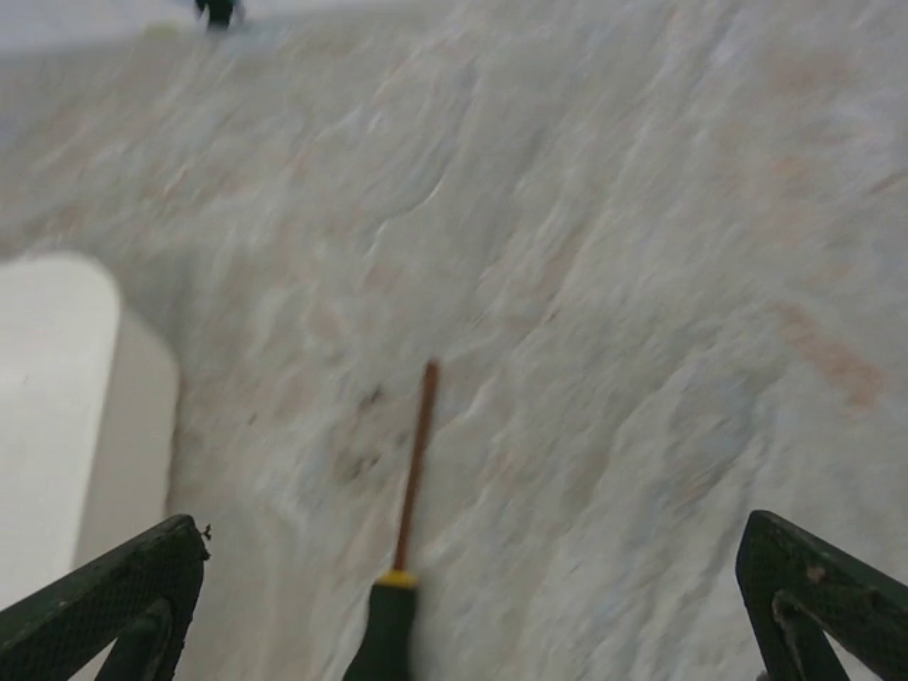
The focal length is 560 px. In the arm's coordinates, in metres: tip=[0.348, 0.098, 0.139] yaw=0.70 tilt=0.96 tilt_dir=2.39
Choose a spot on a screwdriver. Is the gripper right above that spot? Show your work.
Screwdriver: pixel (405, 527)
Where the gripper would land: (525, 599)
Offset right in the picture ≈ -0.049 m
Offset up in the picture ≈ 0.028 m
Picture right, in the arm's axes = (cos(yaw), sin(yaw)) = (cos(0.70), sin(0.70)) = (0.765, 0.644)
Picture up, in the arm's axes = (-sin(yaw), cos(yaw)) = (-0.644, 0.765)
Move = offset right × picture right + offset up × picture up = -0.049 × (0.765, 0.644) + 0.028 × (-0.644, 0.765) = (-0.056, -0.010) m
New position = tip + move = (0.348, 0.098) + (-0.056, -0.010) = (0.292, 0.088) m
Distance to move = √((-0.056)² + (-0.010)²) = 0.057 m
Lined up (within 0.02 m)? 0.057 ≥ 0.02, so no
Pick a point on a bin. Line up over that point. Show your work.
Bin: pixel (64, 412)
Where the gripper would land: (525, 599)
Offset right in the picture ≈ -0.231 m
Offset up in the picture ≈ 0.087 m
Picture right, in the arm's axes = (cos(yaw), sin(yaw)) = (cos(0.70), sin(0.70)) = (0.765, 0.644)
Picture up, in the arm's axes = (-sin(yaw), cos(yaw)) = (-0.644, 0.765)
Move = offset right × picture right + offset up × picture up = -0.231 × (0.765, 0.644) + 0.087 × (-0.644, 0.765) = (-0.233, -0.082) m
New position = tip + move = (0.348, 0.098) + (-0.233, -0.082) = (0.115, 0.016) m
Distance to move = √((-0.233)² + (-0.082)²) = 0.247 m
Already lined up (within 0.02 m)? 0.247 ≥ 0.02, so no
